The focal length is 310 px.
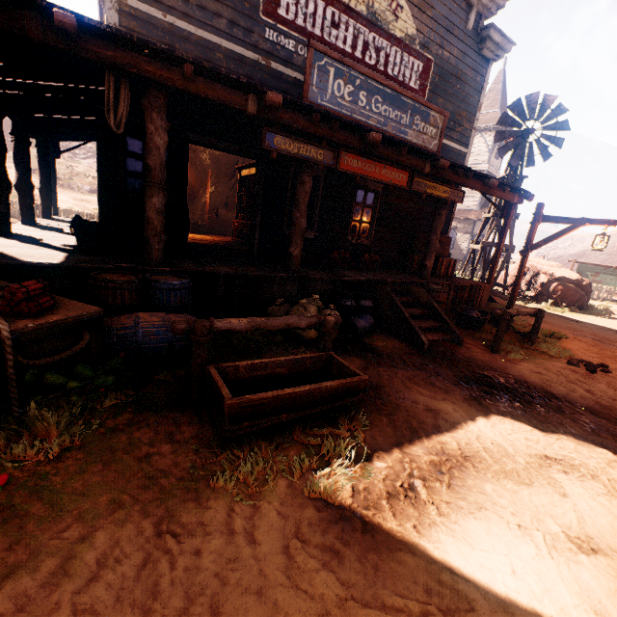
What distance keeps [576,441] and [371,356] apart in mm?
2731

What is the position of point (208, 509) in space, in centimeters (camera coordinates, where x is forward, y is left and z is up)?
(209, 68, -136)

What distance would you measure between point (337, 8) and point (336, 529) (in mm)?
9350

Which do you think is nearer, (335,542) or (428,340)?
(335,542)

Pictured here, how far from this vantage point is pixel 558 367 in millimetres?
6000

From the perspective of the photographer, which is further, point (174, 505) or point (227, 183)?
point (227, 183)

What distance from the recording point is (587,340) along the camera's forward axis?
859 cm

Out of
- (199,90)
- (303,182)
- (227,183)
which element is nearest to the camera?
(199,90)

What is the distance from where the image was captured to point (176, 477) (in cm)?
233

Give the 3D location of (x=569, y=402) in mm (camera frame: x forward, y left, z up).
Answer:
(4551, -3847, -1387)

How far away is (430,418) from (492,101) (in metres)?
37.1

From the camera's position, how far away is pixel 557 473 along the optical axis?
2986mm

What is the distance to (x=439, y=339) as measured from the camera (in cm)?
612

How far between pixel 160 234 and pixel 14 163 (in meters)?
5.45

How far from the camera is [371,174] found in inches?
241

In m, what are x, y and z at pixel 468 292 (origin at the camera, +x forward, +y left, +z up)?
(9.23, -4.78, 0.48)

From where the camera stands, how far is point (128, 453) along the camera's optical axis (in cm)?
247

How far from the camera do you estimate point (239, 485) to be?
2316 mm

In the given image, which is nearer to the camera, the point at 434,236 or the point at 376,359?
the point at 376,359

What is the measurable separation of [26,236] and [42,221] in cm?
402

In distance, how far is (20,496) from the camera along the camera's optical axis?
1992 millimetres

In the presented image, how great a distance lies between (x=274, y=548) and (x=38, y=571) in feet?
4.09

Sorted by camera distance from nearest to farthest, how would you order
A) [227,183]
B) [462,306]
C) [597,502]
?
[597,502], [462,306], [227,183]
